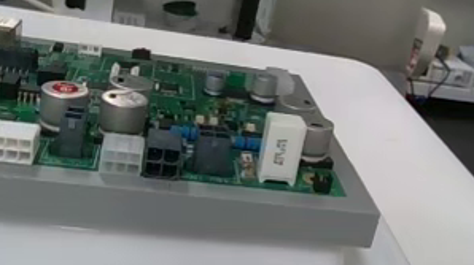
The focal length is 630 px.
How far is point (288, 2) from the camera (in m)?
1.828
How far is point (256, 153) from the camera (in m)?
0.256
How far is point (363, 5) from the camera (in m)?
1.844
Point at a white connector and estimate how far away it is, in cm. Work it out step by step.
Pixel: (115, 154)
Endpoints: (100, 153), (143, 156)
Size in the image = sqrt((143 - 100)^2 + (156 - 153)^2) = 43 px
Real size: about 1.5 cm
Distance = focal length * real size / size in the image = 630 * 1.5 / 43 = 22.0 cm
